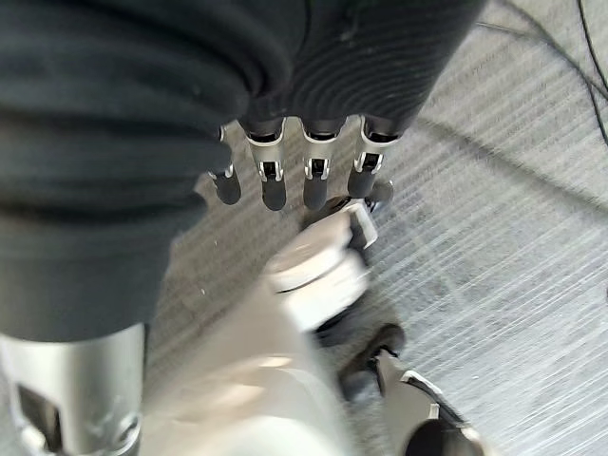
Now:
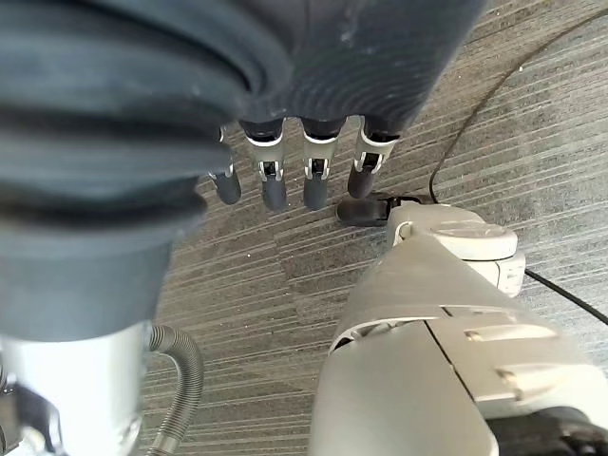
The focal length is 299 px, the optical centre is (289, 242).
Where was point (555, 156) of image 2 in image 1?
[445, 240]
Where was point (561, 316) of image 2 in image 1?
[507, 368]
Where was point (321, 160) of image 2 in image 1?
on the gripper
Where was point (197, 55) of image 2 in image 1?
on the gripper
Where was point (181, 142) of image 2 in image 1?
on the gripper
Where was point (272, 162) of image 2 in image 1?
on the gripper
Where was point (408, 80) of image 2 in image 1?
on the gripper
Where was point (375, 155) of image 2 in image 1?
on the gripper
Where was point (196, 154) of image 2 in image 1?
on the gripper
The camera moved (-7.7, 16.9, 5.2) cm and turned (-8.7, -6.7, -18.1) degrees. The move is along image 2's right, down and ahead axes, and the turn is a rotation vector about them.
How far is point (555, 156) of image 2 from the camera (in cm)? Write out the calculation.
Match in image 1: (445, 240)
Lens distortion: small
Corrected for the turn = (445, 240) rotated by (8.7, 6.7, 18.1) degrees = (492, 251)
Disparity in y = 251 - 156 = 95 px
Pixels from centre = 251 - 242 = 9 px
Depth = (focal length * move down - pixels from centre * move ahead) / disparity = (299 * 16.9 - 9 * 5.2) / 95 = (5053.1 - 46.8) / 95 = 5006.3 / 95 = 52.7 cm
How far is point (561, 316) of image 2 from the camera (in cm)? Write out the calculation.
Match in image 1: (507, 368)
Lens distortion: small
Corrected for the turn = (507, 368) rotated by (8.7, 6.7, 18.1) degrees = (501, 393)
Disparity in y = 393 - 316 = 77 px
Pixels from centre = 393 - 242 = 151 px
Depth = (focal length * move down - pixels from centre * move ahead) / disparity = (299 * 16.9 - 151 * 5.2) / 77 = (5053.1 - 785.2) / 77 = 4267.9 / 77 = 55.4 cm
